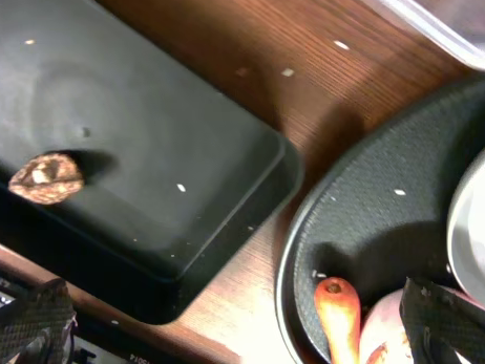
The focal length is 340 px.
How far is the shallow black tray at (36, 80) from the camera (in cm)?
23.9
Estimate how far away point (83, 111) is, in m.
0.237
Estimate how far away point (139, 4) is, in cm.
20.8
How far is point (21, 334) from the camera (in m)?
0.073
